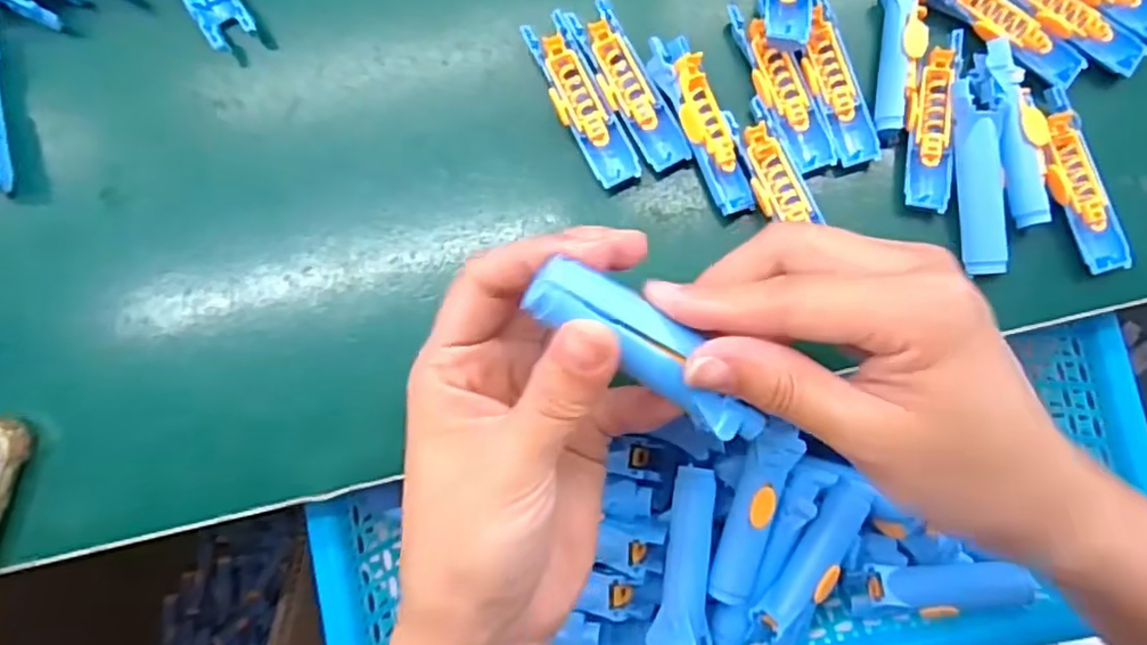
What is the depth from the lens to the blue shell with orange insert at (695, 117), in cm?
28.7
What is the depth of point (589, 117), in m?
0.287
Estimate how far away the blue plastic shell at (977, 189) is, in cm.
28.5
